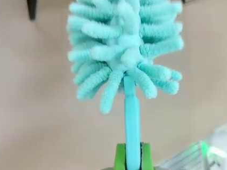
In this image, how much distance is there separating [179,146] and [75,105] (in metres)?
0.31

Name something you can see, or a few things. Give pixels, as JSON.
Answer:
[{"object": "duster", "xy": [123, 35]}]

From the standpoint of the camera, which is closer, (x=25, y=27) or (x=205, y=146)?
(x=25, y=27)

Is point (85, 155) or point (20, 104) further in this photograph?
point (85, 155)

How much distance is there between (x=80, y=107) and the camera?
38.0 cm

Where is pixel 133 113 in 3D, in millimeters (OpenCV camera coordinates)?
(12, 17, 115)

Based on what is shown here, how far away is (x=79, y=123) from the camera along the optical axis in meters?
0.38

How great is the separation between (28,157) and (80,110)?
14.0 cm

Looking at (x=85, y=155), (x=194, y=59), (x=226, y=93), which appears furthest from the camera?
(x=226, y=93)

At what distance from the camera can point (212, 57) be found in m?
0.53

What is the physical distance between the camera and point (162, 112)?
0.46 m

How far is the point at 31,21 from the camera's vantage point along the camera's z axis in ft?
1.12

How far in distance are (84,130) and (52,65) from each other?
0.481 ft

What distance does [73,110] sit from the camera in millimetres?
375

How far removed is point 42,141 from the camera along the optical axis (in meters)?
0.35

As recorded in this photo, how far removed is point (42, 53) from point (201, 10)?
463mm

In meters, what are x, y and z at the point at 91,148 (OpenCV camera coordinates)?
(-0.048, 0.131, 0.387)

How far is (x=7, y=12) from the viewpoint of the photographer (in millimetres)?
319
